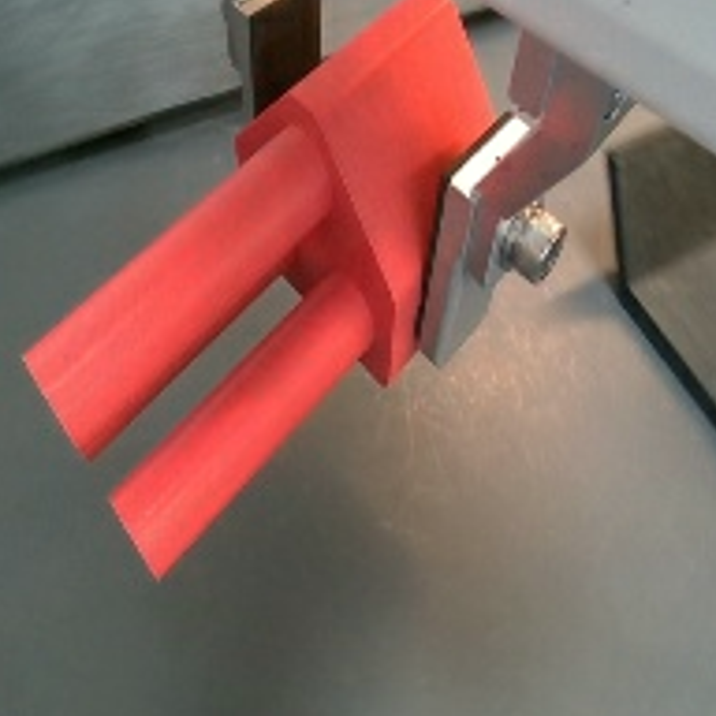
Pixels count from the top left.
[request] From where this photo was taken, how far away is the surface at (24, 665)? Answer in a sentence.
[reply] I'd estimate 157 millimeters.
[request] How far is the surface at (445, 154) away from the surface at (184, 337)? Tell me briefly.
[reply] Somewhere around 63 millimeters.
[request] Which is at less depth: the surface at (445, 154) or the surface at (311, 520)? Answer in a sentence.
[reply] The nearer one is the surface at (445, 154).
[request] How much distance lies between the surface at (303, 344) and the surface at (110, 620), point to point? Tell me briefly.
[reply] Approximately 95 millimeters.
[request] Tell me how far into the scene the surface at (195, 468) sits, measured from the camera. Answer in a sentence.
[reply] That's 106 millimeters.
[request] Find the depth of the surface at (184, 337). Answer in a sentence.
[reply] The camera is 103 millimeters from the surface at (184, 337).
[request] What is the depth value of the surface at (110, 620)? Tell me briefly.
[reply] Approximately 164 millimeters.
